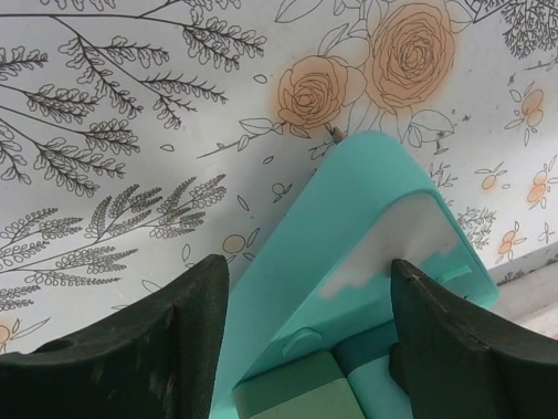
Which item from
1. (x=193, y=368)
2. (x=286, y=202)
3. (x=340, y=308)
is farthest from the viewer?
(x=286, y=202)

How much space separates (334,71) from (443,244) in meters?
0.072

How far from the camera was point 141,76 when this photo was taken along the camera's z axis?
129mm

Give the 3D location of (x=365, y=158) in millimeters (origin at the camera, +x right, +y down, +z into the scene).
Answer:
(27, -16, 136)

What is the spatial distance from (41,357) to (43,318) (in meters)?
0.109

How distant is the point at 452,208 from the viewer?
21.2 cm

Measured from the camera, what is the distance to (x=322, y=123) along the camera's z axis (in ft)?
0.524

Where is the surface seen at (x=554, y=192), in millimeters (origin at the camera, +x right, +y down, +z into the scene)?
(159, -10, 239)

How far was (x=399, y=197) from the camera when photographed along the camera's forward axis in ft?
0.406

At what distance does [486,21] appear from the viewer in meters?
0.163

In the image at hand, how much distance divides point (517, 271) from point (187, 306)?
243mm

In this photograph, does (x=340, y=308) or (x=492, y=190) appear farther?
(x=492, y=190)

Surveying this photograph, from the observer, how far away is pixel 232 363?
16.0 centimetres

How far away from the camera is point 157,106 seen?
0.136 m

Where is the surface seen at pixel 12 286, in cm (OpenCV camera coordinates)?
(-8.9, 2.6, 14.9)

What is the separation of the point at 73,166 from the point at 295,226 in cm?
7.2

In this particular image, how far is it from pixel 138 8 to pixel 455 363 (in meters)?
0.117

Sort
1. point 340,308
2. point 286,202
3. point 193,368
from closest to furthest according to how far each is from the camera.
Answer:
point 193,368, point 340,308, point 286,202

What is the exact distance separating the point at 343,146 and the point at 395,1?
0.053 m

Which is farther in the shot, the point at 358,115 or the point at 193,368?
the point at 358,115

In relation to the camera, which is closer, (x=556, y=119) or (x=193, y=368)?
(x=193, y=368)

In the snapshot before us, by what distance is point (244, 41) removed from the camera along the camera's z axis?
135mm

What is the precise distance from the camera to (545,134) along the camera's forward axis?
0.691 ft
